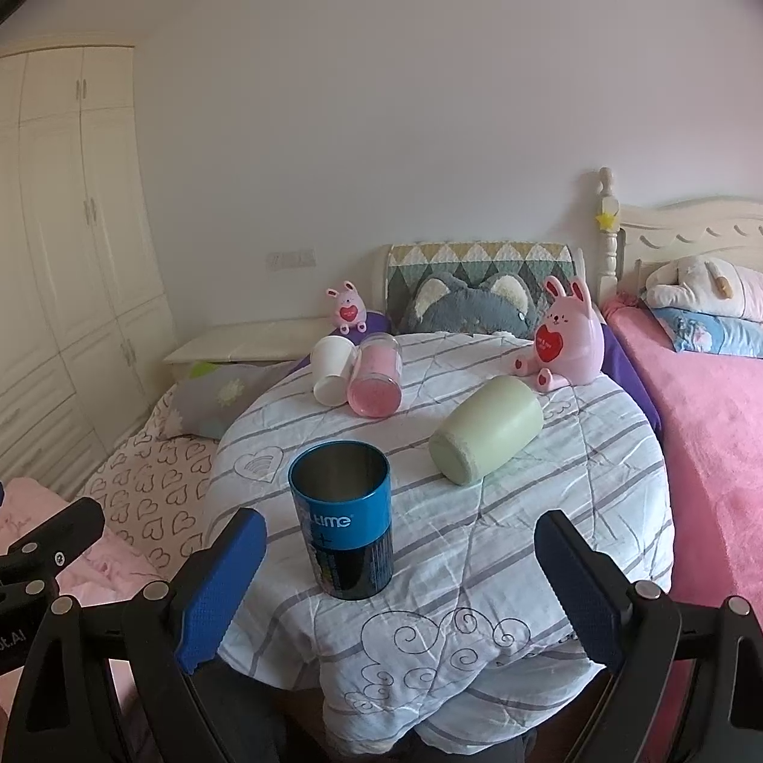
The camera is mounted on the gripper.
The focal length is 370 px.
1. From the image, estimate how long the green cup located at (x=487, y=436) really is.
About 4.9 inches.
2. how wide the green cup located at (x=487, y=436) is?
2.9 inches or so.
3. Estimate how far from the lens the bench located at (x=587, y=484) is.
12.8 inches from the camera.
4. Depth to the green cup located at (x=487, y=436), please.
Maybe 13.1 inches.
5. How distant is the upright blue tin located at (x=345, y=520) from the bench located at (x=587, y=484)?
9.5 inches or so.
